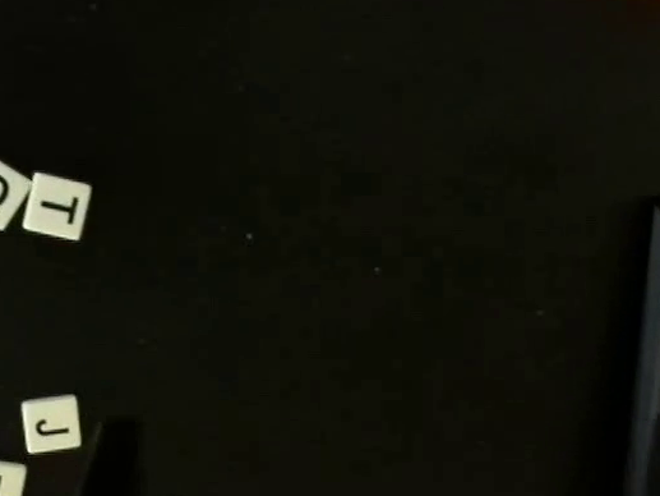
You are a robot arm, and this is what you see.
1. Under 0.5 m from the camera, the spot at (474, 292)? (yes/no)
Yes.
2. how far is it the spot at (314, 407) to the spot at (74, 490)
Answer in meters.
0.10
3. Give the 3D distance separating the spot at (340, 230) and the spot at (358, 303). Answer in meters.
0.03
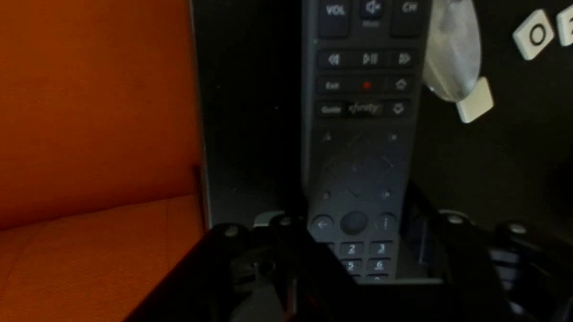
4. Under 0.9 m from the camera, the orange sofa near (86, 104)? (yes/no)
Yes.
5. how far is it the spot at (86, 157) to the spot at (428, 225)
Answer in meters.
0.58
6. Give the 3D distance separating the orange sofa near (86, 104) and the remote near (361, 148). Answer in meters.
0.53
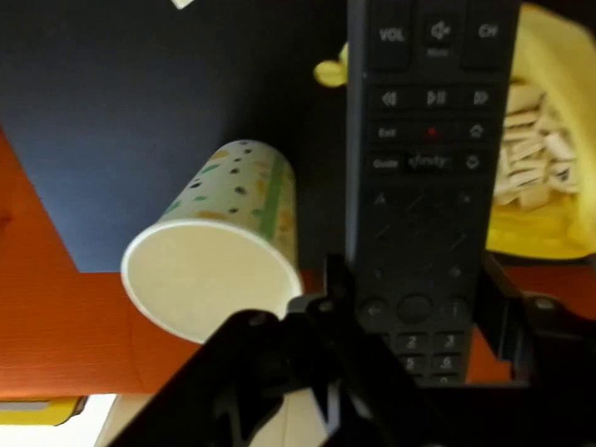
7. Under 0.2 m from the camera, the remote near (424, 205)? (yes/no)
Yes.
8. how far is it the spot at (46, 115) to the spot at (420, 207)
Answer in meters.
0.28
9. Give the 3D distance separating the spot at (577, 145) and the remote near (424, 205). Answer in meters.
0.16
